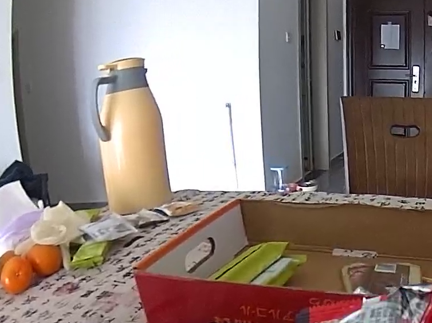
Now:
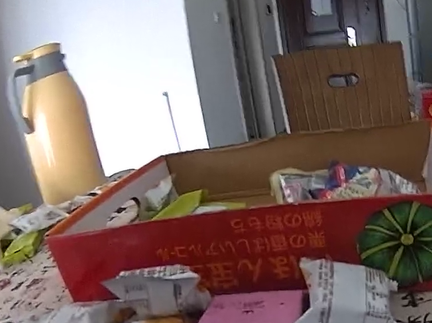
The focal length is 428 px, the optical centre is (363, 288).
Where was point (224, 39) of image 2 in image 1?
[292, 60]
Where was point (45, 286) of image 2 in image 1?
[117, 302]
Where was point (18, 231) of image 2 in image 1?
[87, 237]
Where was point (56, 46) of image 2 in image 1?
[140, 60]
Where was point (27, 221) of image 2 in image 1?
[97, 230]
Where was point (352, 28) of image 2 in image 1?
[417, 66]
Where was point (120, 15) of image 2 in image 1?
[194, 20]
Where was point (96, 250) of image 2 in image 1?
[182, 293]
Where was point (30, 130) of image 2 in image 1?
[106, 138]
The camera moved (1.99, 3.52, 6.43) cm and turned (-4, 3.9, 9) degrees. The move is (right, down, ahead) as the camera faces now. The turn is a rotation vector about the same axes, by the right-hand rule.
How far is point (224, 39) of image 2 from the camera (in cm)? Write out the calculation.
Same point in image 1: (292, 60)
Lens distortion: too large to triangulate
Depth ≈ 284.1 cm
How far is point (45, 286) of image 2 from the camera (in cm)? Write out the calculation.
Same point in image 1: (117, 302)
Lens distortion: too large to triangulate
Depth ≈ 35.8 cm
